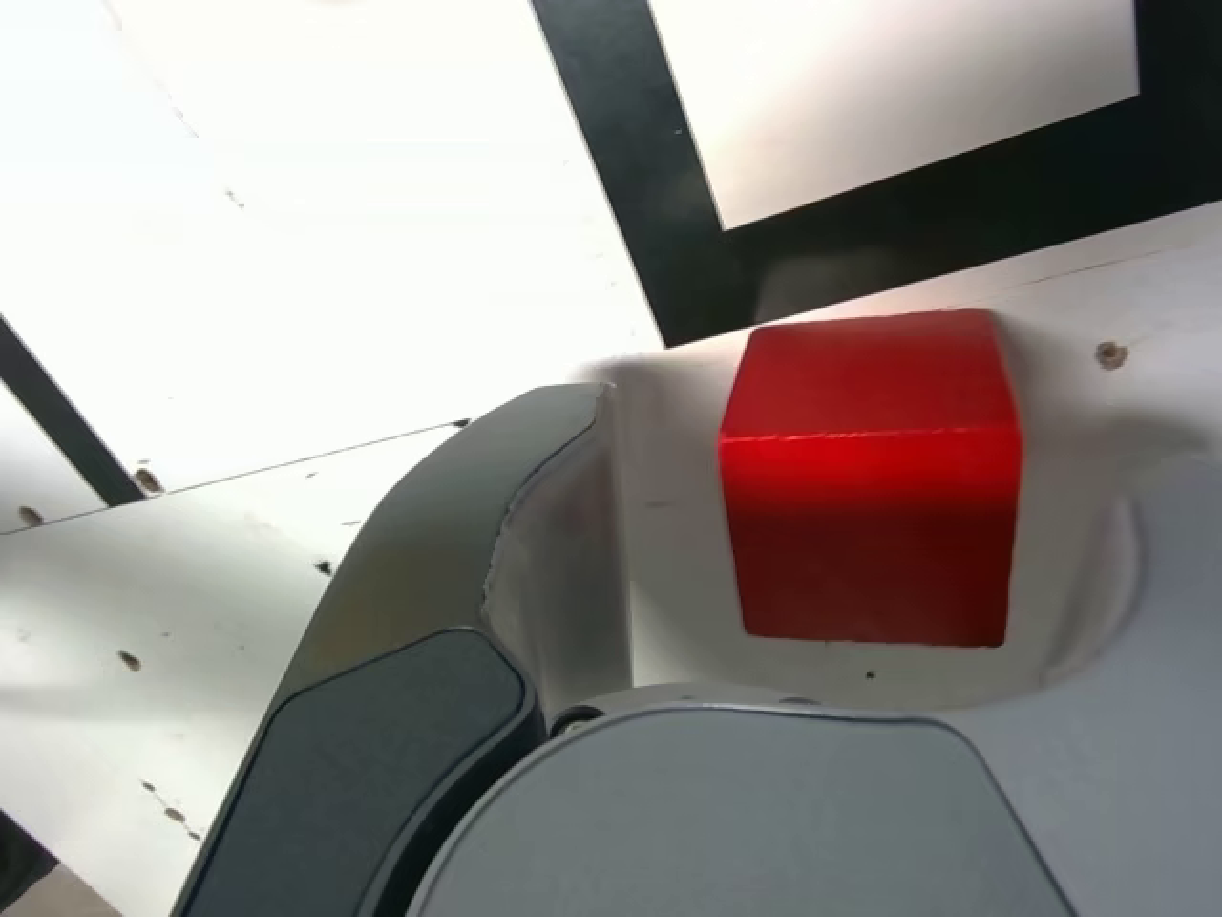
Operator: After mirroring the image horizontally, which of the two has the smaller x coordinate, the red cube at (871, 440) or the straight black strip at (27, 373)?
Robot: The red cube
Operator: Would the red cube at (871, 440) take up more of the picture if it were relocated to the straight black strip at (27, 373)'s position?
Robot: No
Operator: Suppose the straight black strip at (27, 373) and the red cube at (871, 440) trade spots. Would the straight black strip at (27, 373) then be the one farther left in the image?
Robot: No
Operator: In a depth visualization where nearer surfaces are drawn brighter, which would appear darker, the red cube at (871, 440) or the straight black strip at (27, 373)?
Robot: The straight black strip
